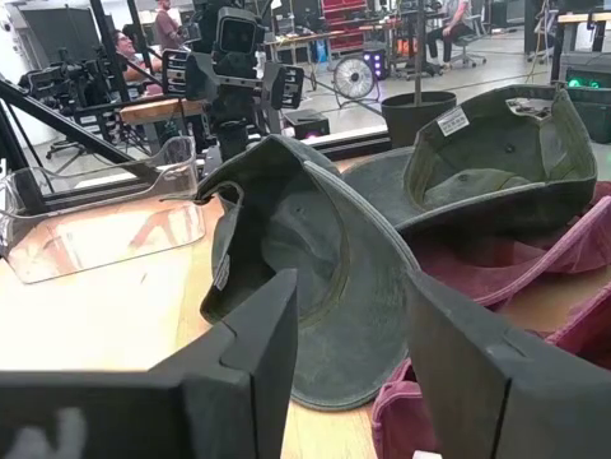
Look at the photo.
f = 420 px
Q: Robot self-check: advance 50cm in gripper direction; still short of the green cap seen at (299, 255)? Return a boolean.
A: False
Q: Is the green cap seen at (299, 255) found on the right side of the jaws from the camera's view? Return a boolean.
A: False
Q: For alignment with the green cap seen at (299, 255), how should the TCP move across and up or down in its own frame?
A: 2.1cm to the left, then 10.7cm down
